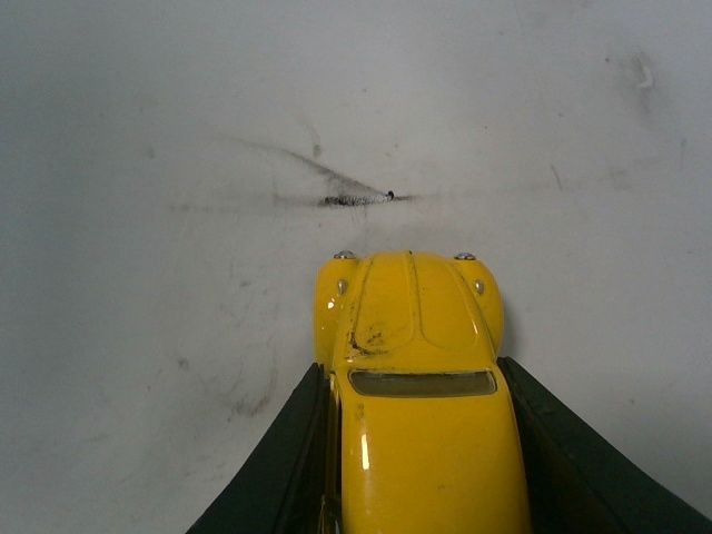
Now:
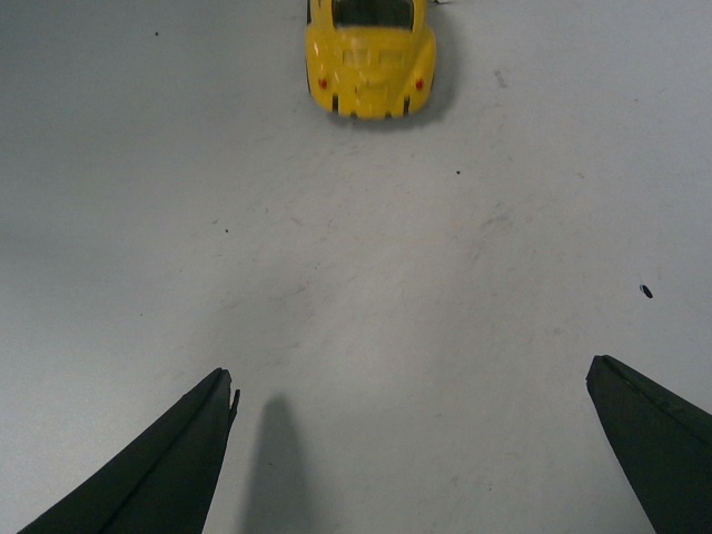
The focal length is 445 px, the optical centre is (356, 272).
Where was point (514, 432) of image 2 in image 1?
out of view
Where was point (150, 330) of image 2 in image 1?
out of view
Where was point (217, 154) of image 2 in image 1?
[21, 464]
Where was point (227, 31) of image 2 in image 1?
[88, 227]
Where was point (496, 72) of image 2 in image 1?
hidden
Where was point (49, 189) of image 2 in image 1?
out of view
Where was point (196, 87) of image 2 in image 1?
[20, 330]
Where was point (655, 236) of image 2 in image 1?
out of view
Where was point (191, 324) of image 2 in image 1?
out of view
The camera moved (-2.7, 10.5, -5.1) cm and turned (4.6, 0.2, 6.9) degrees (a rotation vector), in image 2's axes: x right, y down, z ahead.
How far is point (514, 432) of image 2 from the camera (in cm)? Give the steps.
Match in image 1: out of view, so can't triangulate
Depth ~ 11.7 cm
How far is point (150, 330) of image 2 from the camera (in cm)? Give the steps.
Match in image 1: out of view, so can't triangulate
Depth ~ 12.4 cm
